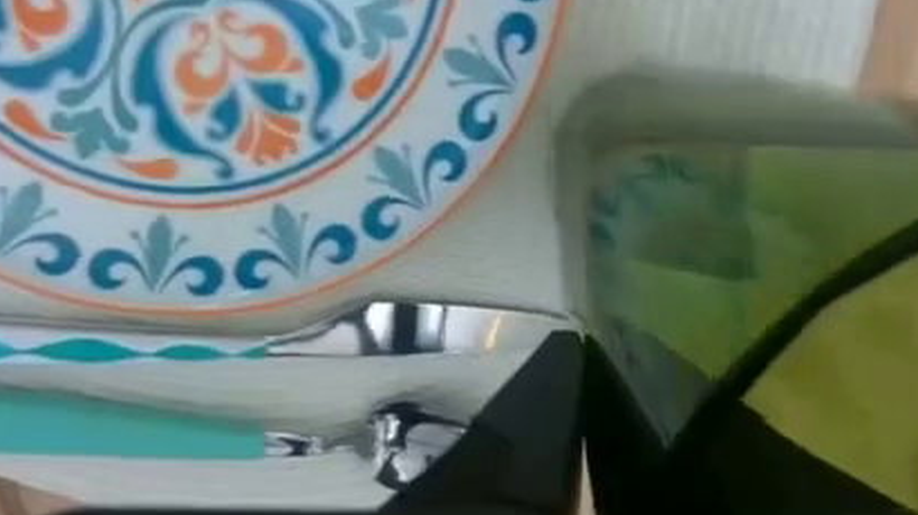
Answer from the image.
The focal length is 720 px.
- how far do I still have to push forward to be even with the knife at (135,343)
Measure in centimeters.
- About 9.1 centimeters.
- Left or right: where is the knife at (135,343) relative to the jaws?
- Left.
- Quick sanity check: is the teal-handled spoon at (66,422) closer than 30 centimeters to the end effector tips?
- Yes.
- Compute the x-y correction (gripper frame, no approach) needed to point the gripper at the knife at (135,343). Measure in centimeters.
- Left by 12.4 centimeters / down by 4.8 centimeters.
